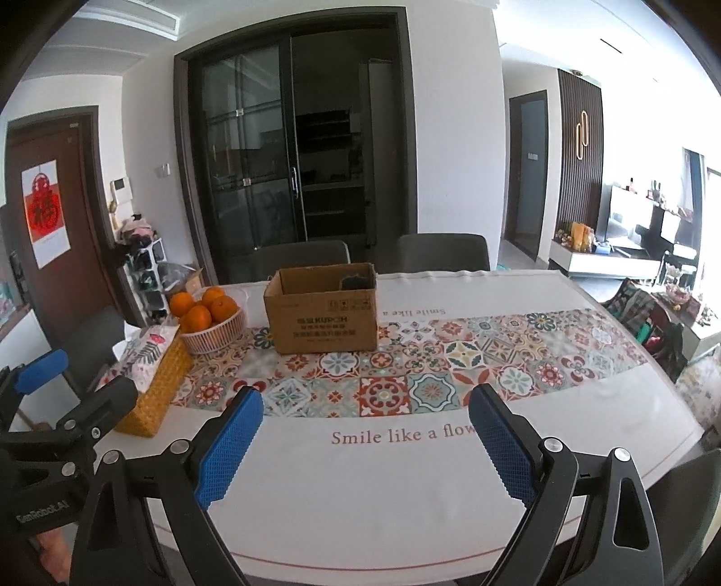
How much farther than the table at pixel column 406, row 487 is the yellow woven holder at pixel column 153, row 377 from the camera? 8.9 centimeters
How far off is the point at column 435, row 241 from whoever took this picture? 99.3 centimeters
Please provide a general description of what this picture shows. The picture shows a home dining area in which black grippers with blue pads are positioned over a table with a patterned white cover, on which stand a cardboard box, a basket of orange fruit and a yellow woven basket.
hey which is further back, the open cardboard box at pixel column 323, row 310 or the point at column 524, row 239 the point at column 524, row 239
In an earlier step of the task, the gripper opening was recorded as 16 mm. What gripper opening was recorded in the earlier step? The recorded gripper opening was 16 mm.
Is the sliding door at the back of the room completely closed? No, the sliding door is partly open.
